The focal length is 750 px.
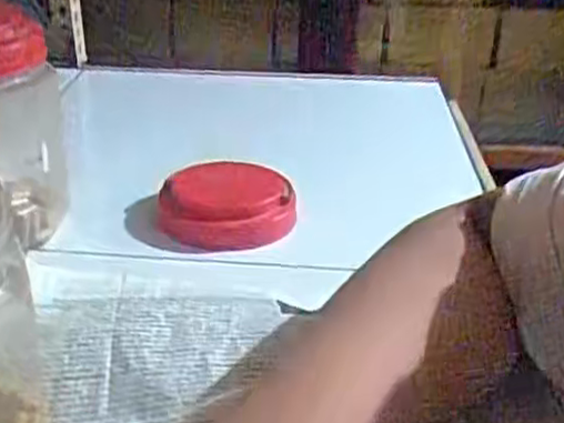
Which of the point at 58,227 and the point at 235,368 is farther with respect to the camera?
the point at 58,227

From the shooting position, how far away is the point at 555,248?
318 mm

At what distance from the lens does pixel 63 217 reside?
0.505 metres

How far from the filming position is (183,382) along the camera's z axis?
348mm

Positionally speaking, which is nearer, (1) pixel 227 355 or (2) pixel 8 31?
(1) pixel 227 355

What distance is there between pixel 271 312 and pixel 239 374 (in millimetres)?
53

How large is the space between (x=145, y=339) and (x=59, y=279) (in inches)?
2.59

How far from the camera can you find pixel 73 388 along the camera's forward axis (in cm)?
34.5

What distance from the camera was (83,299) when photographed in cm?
39.0

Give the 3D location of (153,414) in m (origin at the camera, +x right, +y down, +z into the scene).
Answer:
(-0.058, 0.092, 0.337)

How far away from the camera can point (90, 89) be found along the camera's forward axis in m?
0.756

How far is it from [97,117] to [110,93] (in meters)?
0.048

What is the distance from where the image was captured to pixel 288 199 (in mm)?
521

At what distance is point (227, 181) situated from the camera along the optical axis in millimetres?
539

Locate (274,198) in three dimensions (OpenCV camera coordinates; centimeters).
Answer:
(-0.5, -0.9, 52.4)

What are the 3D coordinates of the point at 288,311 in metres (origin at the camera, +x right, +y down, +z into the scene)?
(0.003, 0.054, 0.403)

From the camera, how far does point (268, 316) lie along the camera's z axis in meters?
0.392

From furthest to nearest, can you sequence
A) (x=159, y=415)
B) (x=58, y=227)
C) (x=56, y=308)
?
(x=58, y=227)
(x=56, y=308)
(x=159, y=415)

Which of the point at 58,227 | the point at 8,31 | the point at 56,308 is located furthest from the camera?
the point at 58,227

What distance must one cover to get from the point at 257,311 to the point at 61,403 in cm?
11.1

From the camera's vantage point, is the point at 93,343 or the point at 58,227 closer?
the point at 93,343

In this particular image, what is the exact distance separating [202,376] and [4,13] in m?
0.245

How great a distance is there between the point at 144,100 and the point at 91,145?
134 millimetres
